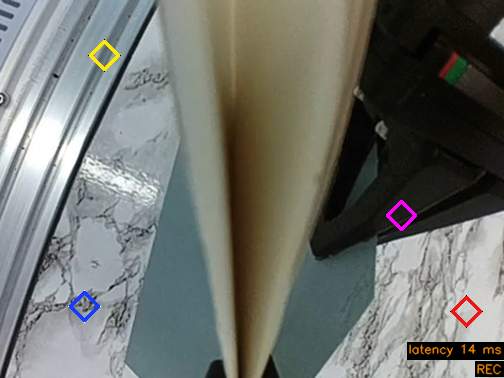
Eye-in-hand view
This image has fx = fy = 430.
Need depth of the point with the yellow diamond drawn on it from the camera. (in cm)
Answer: 29.1
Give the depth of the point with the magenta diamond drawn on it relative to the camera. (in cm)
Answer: 12.6
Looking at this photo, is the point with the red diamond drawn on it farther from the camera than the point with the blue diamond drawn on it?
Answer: Yes
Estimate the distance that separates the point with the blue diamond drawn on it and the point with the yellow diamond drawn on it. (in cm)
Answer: 18.6
